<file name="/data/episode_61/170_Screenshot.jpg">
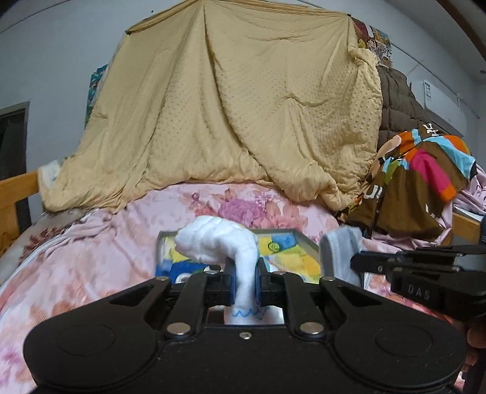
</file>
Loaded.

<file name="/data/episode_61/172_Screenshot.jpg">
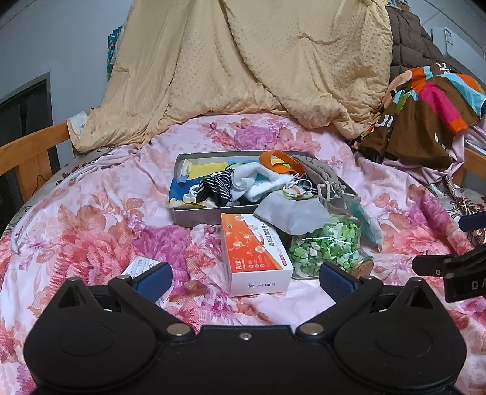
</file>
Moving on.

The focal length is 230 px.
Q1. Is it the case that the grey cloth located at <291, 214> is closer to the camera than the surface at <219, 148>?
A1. Yes

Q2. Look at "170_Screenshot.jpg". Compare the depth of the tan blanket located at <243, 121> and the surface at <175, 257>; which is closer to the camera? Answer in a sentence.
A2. Out of the tan blanket located at <243, 121> and the surface at <175, 257>, closest to the camera is the surface at <175, 257>.

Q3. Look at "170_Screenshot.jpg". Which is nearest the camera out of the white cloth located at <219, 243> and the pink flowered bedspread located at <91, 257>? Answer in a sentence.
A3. Between the pink flowered bedspread located at <91, 257> and the white cloth located at <219, 243>, the nearer to the camera turns out to be the white cloth.

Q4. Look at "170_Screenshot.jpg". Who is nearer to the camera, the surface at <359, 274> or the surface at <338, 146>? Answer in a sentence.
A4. Of the surface at <359, 274> and the surface at <338, 146>, the shallower in depth is the surface at <359, 274>.

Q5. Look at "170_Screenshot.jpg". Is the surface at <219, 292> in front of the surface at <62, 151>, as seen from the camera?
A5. Yes

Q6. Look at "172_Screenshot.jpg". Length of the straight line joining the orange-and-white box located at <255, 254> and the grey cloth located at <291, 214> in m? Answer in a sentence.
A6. The actual distance between the orange-and-white box located at <255, 254> and the grey cloth located at <291, 214> is close to 0.080 metres.

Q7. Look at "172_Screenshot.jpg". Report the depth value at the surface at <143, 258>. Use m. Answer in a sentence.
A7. The surface at <143, 258> sits 0.275 metres from the camera.

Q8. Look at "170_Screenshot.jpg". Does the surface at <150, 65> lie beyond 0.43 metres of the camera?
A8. Yes

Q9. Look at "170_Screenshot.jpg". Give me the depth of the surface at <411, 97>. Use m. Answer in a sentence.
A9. The range from the camera to the surface at <411, 97> is 0.781 metres.

